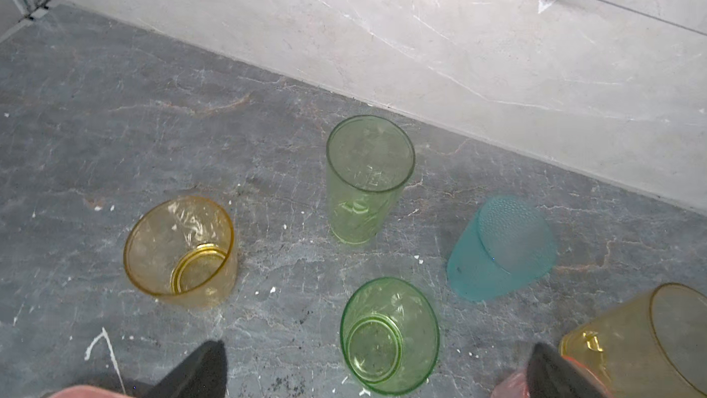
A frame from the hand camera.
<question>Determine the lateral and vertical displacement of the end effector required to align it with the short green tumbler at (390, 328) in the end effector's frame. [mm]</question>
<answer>Shift 17 mm right and 224 mm down.</answer>
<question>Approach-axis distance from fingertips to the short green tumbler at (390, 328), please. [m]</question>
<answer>0.188 m from the fingertips.</answer>
